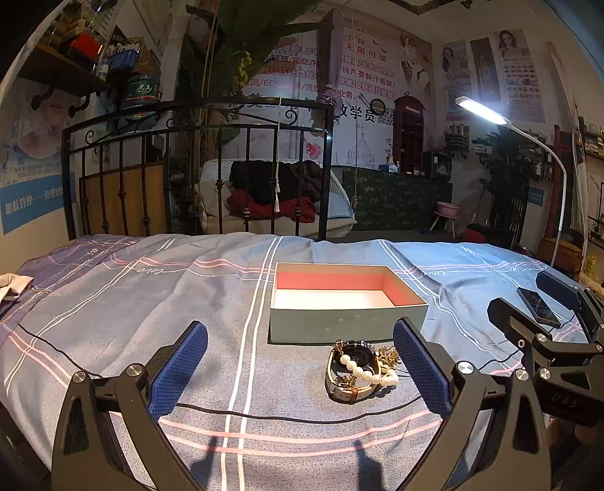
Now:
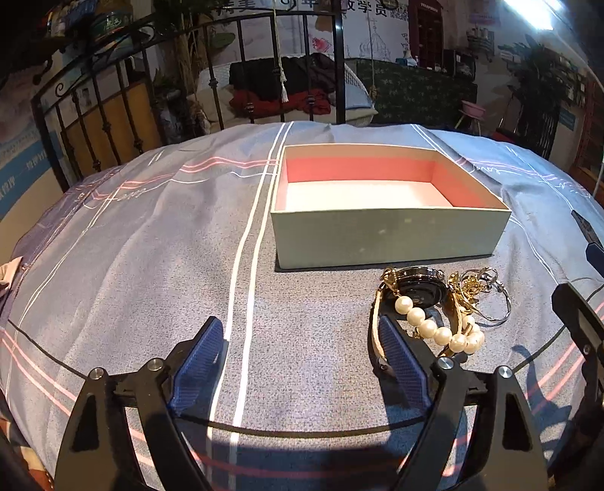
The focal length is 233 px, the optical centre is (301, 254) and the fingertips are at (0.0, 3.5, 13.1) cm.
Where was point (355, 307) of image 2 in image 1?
[315, 364]
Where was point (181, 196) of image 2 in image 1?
[197, 285]
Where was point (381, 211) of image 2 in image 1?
[341, 311]
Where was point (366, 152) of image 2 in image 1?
[332, 270]
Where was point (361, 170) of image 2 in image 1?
[329, 283]
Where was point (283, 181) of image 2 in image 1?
[274, 287]
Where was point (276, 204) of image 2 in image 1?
[268, 303]
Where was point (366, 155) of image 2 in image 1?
[332, 272]
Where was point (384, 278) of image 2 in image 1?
[333, 348]
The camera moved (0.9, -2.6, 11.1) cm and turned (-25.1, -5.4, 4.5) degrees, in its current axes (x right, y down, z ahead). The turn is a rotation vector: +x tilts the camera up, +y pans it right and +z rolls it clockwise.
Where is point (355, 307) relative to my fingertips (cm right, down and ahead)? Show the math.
In image 1: (315, 364)
Lens distortion: too large to triangulate
Estimated depth ≈ 14.2 cm
Right of the camera ≈ 3.4 cm
Down from the camera ≈ 3.4 cm
From the fingertips = (right, down, depth) − fingertips = (3.4, 3.4, 14.2) − (0.0, 3.5, 13.1) = (3.4, -0.1, 1.1) cm
Between the fingers? maybe
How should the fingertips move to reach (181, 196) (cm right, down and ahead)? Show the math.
In image 1: (197, 285)
Lens distortion: too large to triangulate
Estimated depth ≈ 26.3 cm
Right of the camera ≈ -15.4 cm
Down from the camera ≈ -7.4 cm
From the fingertips = (right, down, depth) − fingertips = (-15.4, -7.4, 26.3) − (0.0, 3.5, 13.1) = (-15.4, -10.9, 13.2) cm
Between the fingers? no
